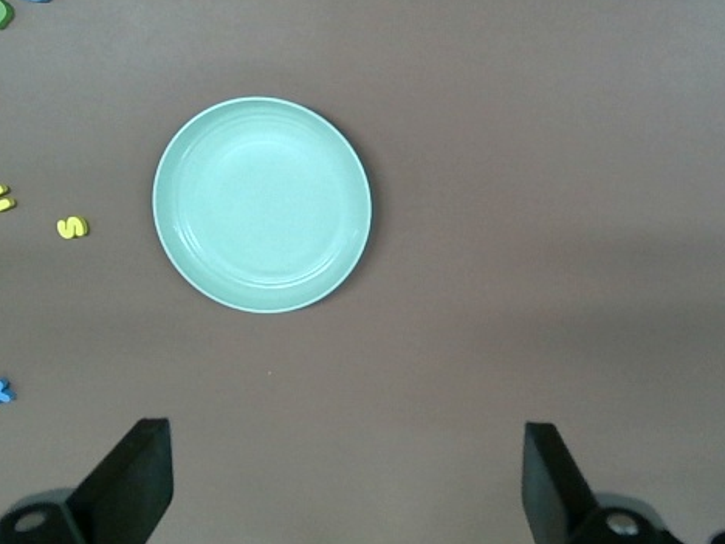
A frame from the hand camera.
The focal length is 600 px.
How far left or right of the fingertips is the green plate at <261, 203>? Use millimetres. left: 109 mm
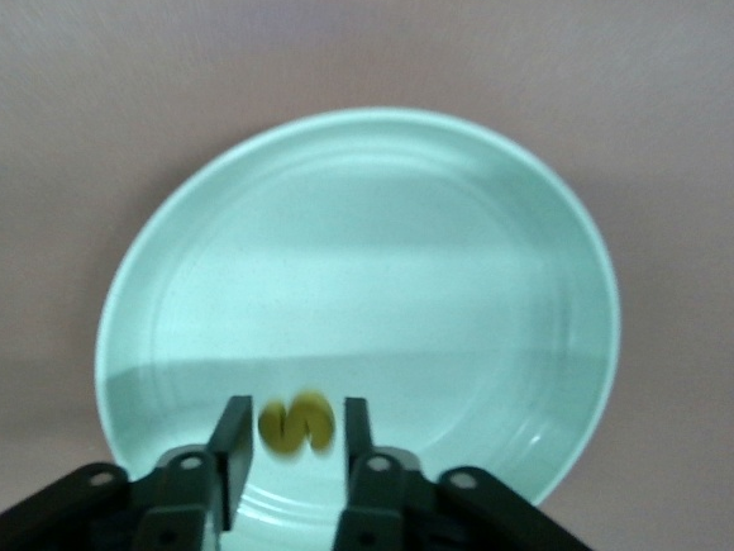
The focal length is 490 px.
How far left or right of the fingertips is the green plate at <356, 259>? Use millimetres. right: 21 mm
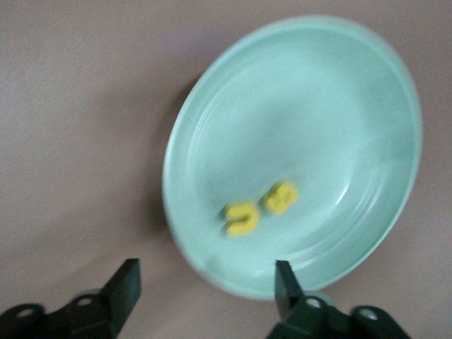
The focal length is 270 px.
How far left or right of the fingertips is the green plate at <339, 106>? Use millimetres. right: 97 mm
